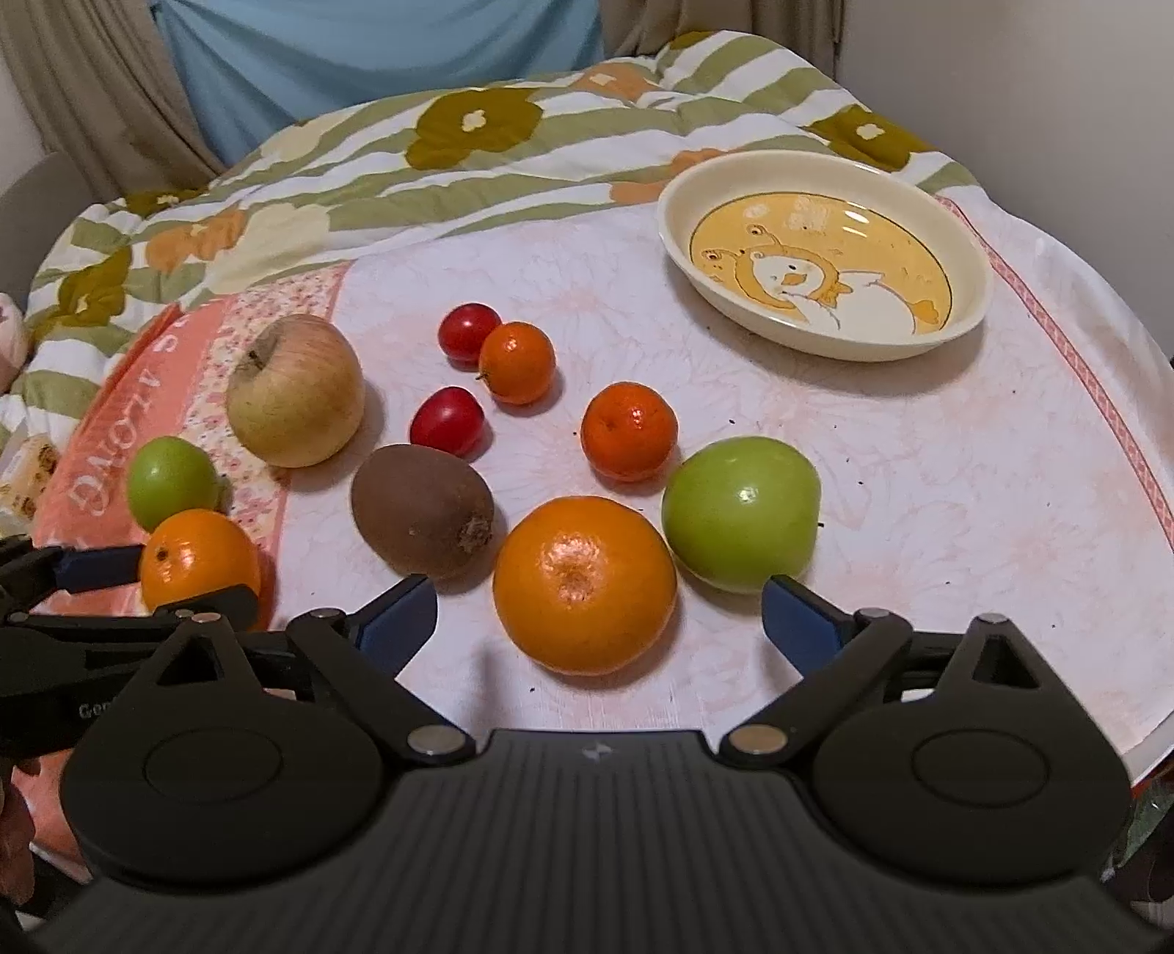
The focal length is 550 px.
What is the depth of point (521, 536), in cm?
16.9
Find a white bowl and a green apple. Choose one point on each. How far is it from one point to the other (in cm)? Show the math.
White bowl: pixel (829, 256), depth ≈ 29.2 cm
Green apple: pixel (739, 508), depth ≈ 16.5 cm
Gap in the image plane ≈ 16.5 cm
Depth gap = 29.2 - 16.5 = 12.7 cm
Straight-line distance = sqrt(gap in the image plane^2 + depth gap^2) = sqrt(16.5^2 + 12.7^2) = 20.8 cm
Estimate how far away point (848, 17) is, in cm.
95.2
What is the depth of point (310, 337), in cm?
21.5
